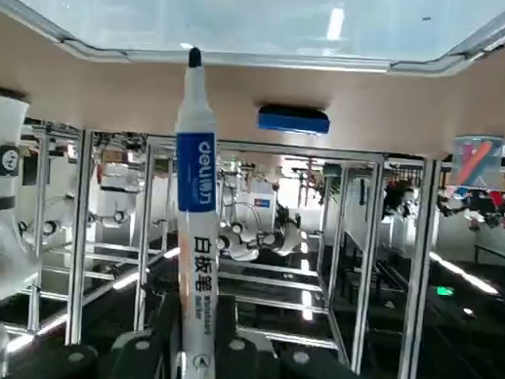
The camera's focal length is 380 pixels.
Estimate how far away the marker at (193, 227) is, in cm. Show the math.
Actual size ≈ 1.4 cm
Edge pixels: (178, 228), (217, 227)
Size in pixels = √((217 - 178)² + (228 - 227)²) = 39 px
Distance from the camera = focal length × actual size / size in pixels = 380 × 1.4 / 39 = 13.6 cm
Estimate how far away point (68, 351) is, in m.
0.10
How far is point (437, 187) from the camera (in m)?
1.15
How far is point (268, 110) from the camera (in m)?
0.59
